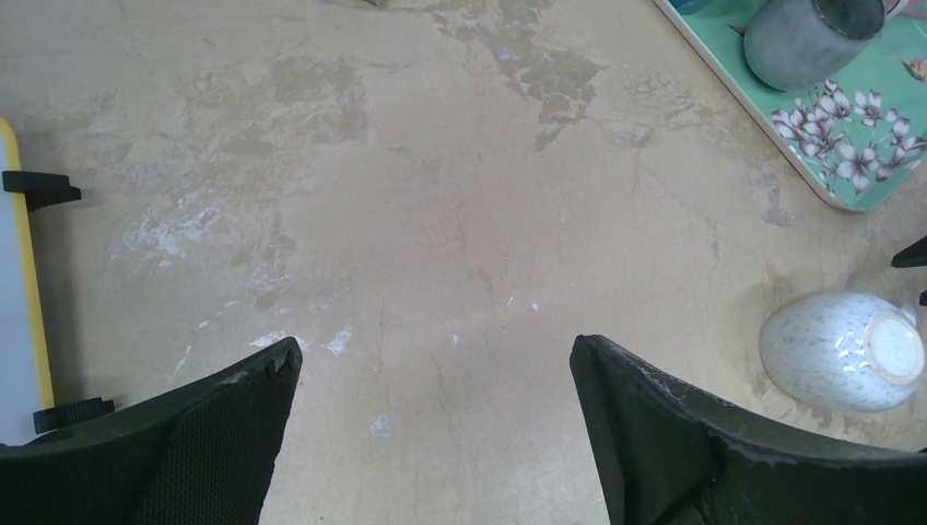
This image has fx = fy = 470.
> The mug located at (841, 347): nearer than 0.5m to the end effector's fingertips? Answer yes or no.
Yes
